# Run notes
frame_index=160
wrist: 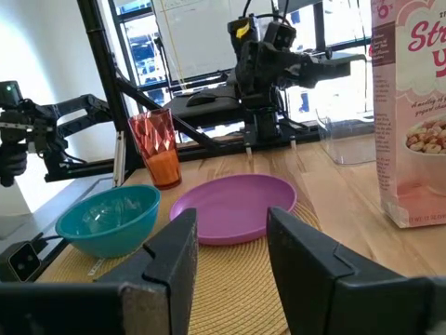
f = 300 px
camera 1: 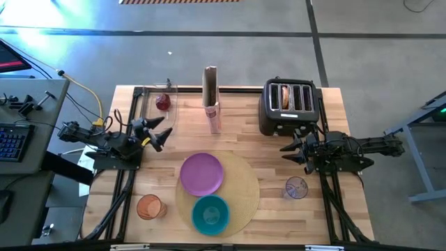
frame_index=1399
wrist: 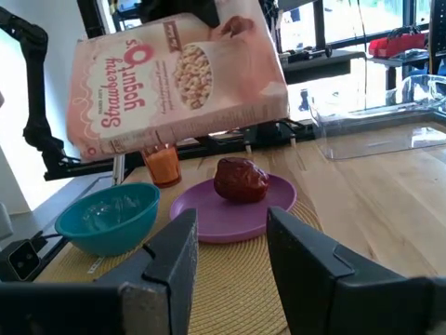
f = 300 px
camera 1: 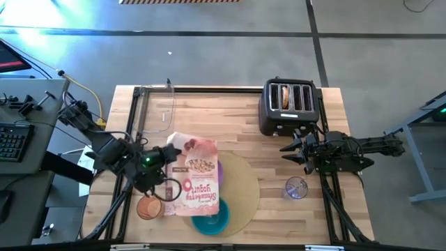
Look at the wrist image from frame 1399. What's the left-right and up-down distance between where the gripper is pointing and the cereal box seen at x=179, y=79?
Move 0.043 m left and 0.027 m up.

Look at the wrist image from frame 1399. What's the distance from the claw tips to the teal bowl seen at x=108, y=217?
It measures 0.423 m.

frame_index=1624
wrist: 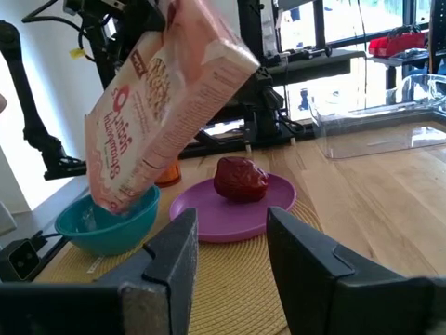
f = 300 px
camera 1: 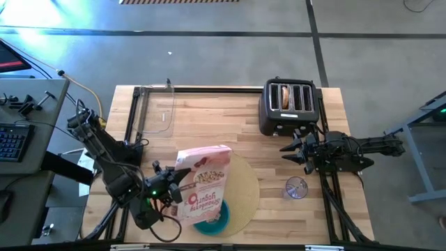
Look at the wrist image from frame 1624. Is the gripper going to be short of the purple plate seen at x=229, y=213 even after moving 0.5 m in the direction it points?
No.

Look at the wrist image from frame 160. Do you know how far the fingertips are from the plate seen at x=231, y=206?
The fingertips are 0.390 m from the plate seen at x=231, y=206.

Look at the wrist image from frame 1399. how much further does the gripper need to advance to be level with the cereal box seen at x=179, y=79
About 0.305 m.

